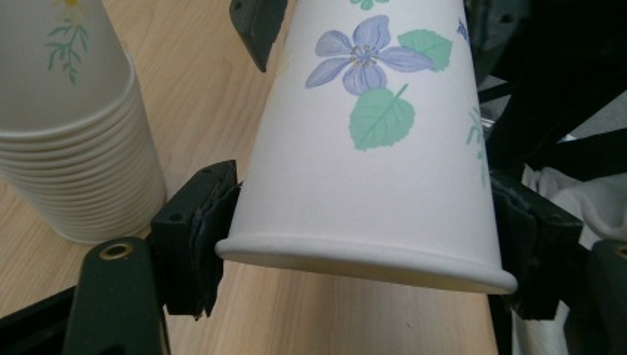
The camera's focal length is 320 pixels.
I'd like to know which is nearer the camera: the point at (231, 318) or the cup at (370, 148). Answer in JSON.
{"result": "cup at (370, 148)"}
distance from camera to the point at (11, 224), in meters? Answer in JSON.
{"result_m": 0.197}
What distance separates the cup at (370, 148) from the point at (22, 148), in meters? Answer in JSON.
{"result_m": 0.143}
